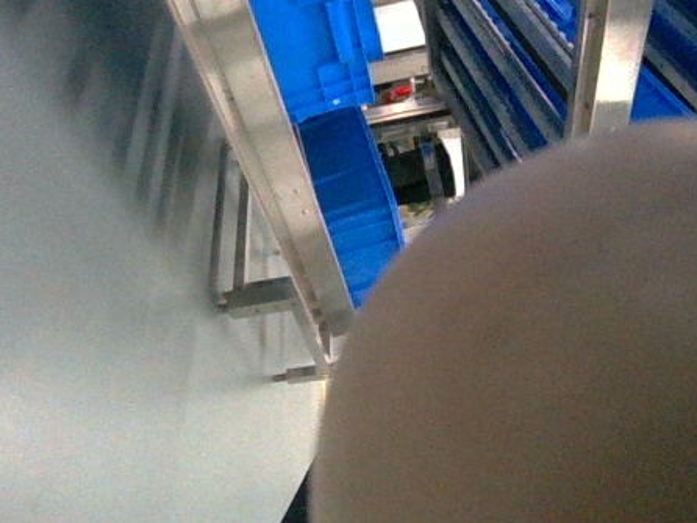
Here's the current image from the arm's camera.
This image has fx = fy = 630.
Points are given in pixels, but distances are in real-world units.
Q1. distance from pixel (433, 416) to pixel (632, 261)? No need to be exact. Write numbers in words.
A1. twenty-seven millimetres

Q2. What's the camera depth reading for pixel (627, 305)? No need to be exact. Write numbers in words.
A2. sixty-five millimetres

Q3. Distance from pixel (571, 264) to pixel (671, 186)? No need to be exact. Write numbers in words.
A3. fifteen millimetres

